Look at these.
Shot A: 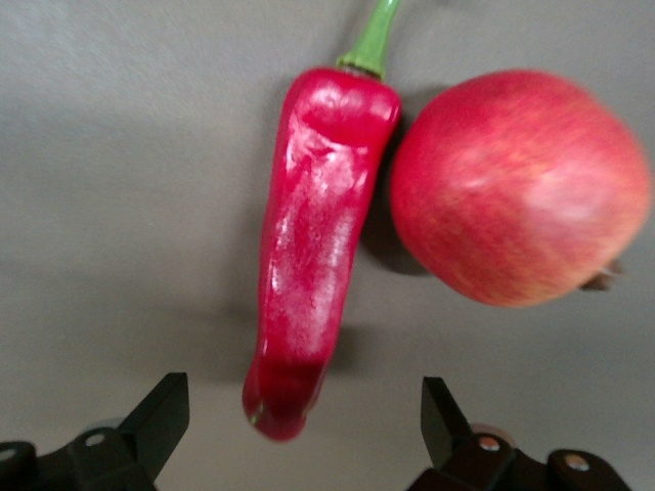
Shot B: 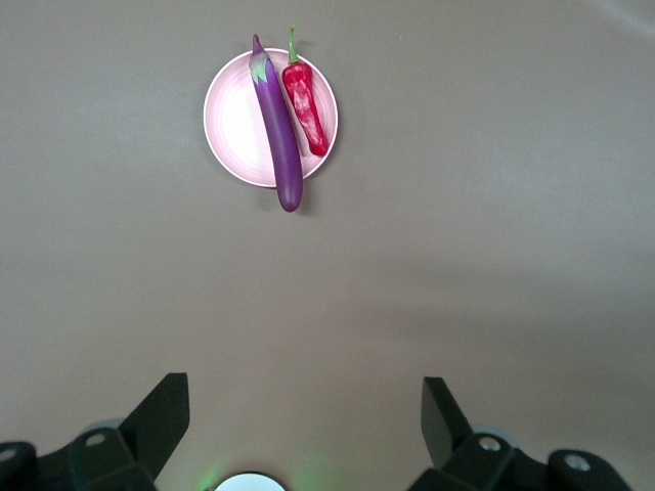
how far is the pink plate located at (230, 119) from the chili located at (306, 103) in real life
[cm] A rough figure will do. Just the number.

12

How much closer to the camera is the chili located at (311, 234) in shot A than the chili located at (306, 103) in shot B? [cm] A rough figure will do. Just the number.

43

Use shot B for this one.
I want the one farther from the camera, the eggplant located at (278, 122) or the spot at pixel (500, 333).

spot at pixel (500, 333)

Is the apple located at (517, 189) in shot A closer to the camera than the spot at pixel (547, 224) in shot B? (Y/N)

Y

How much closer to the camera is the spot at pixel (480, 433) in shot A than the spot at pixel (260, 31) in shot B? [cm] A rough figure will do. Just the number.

48

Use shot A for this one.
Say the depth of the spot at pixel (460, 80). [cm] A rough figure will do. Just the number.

16

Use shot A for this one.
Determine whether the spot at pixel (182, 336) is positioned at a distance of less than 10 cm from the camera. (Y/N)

N

